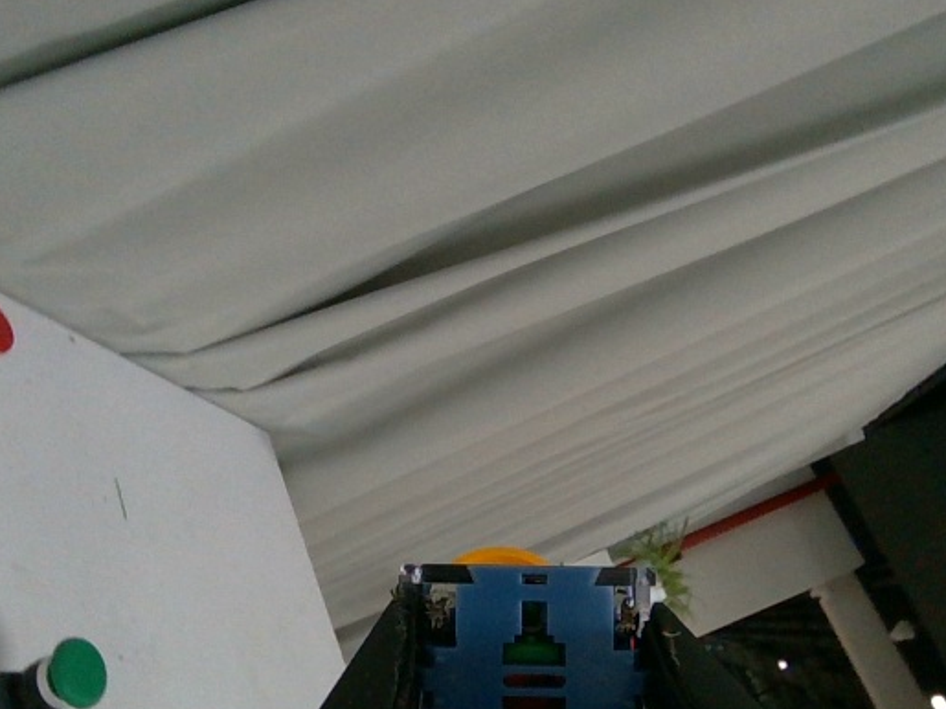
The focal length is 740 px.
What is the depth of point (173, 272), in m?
0.604
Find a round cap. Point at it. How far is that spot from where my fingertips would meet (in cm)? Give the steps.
Where the fingertips would meet: at (516, 602), depth ≈ 10.2 cm
Round cap: at (78, 676), depth ≈ 38.1 cm
Ahead = object depth - fingertip depth = 38.1 - 10.2 = 27.9 cm
Right of the fingertips ≈ -20.5 cm
Down from the fingertips ≈ 9.9 cm
Distance = sqrt(ahead^2 + right^2 + down^2) = sqrt(27.9^2 + (-20.5)^2 + 9.9^2) = 36.0 cm
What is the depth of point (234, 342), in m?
0.744
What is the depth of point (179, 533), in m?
0.692
